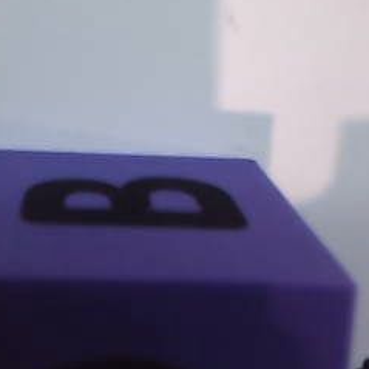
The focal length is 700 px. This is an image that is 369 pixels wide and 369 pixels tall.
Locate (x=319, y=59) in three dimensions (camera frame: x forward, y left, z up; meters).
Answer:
(0.129, -0.025, 0.023)

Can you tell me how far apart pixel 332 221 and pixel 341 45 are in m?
0.034

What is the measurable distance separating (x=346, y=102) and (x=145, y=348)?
7.0 centimetres

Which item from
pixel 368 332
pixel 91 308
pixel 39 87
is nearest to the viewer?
pixel 91 308

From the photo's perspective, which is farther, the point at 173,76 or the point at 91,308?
the point at 173,76

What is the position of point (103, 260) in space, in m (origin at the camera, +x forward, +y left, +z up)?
(0.084, 0.009, -0.009)

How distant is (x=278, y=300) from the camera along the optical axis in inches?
3.28

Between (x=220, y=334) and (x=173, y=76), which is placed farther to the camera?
(x=173, y=76)

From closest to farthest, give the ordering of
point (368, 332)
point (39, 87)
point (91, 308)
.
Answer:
point (91, 308) < point (39, 87) < point (368, 332)

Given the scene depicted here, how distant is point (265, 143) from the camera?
0.132m

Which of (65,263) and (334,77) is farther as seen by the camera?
(334,77)

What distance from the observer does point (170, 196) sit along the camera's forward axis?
0.355 feet

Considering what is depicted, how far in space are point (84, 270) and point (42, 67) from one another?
53mm

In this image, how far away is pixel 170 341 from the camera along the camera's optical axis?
8.3 cm

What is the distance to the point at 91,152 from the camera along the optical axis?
0.128 m

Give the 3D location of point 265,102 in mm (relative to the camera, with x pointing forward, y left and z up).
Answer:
(130, -15, 15)

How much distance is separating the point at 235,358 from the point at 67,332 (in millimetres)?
20

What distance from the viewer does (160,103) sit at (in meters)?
0.127

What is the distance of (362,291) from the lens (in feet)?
0.475

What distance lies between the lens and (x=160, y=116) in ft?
0.419

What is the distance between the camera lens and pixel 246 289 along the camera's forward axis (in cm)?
8.2

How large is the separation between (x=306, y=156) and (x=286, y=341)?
2.20 inches
